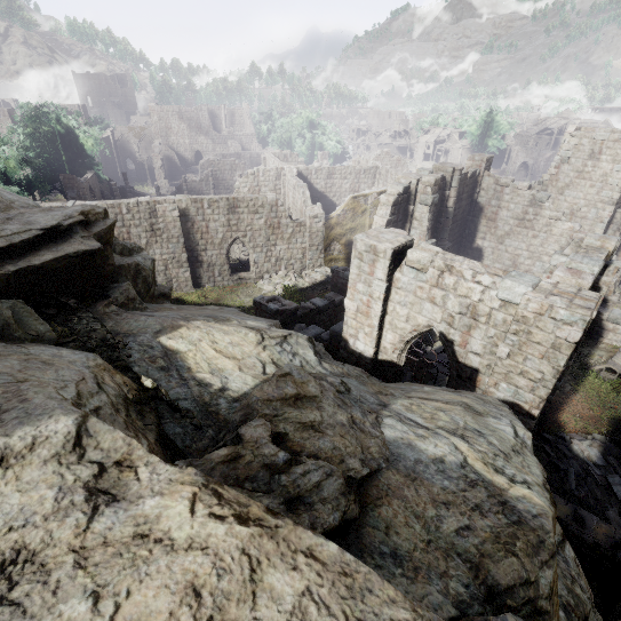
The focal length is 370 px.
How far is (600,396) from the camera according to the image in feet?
51.9

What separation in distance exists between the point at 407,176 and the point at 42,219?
16665mm

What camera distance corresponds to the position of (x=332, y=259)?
29166 mm

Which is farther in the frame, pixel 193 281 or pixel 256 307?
pixel 193 281

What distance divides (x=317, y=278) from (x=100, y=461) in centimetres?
2666

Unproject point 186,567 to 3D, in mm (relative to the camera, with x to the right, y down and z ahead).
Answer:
(-581, 1212, 1681)

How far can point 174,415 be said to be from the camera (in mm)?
5229

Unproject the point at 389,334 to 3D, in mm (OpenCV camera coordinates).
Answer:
(2466, 767, 11374)

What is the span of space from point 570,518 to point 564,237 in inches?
776

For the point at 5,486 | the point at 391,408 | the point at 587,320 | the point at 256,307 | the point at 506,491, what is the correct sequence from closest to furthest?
the point at 5,486, the point at 506,491, the point at 391,408, the point at 587,320, the point at 256,307

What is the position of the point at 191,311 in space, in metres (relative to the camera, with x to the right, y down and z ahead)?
(-3.12, 0.05, 9.65)

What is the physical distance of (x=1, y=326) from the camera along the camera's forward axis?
5.53 metres

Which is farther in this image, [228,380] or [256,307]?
[256,307]

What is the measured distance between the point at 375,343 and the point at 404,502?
7.55 m

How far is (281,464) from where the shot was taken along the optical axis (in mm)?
3795

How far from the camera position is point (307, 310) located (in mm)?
16829

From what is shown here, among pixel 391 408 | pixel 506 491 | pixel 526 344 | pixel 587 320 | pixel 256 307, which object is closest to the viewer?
pixel 506 491

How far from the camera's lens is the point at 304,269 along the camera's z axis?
95.5 feet

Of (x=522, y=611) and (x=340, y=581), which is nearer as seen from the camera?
(x=340, y=581)

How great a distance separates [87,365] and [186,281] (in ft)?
74.4

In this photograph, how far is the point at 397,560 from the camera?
3589 mm

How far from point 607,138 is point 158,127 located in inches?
2918

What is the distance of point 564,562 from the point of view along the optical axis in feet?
18.6
